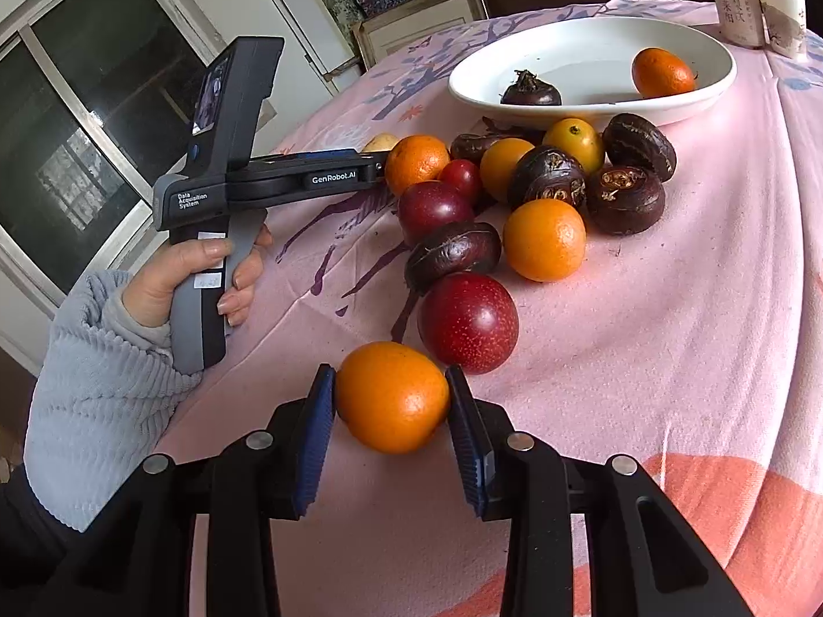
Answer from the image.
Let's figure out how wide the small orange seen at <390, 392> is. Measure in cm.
3.6 centimetres.
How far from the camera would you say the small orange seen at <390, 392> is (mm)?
102 millimetres.
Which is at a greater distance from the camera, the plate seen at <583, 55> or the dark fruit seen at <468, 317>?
The plate.
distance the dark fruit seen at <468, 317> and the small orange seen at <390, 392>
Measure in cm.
3.8 centimetres.
